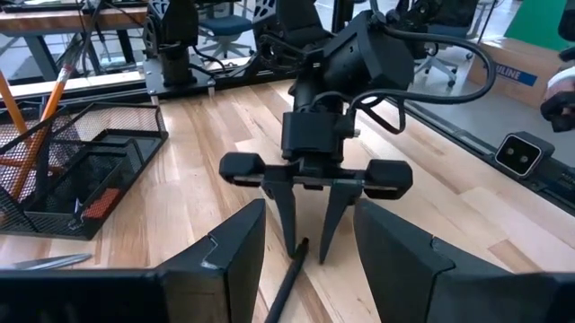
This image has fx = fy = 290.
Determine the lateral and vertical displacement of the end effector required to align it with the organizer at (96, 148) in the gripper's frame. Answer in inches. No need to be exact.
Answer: left: 10 in, then down: 2 in
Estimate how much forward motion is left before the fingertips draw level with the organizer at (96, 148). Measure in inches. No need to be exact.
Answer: 10 in
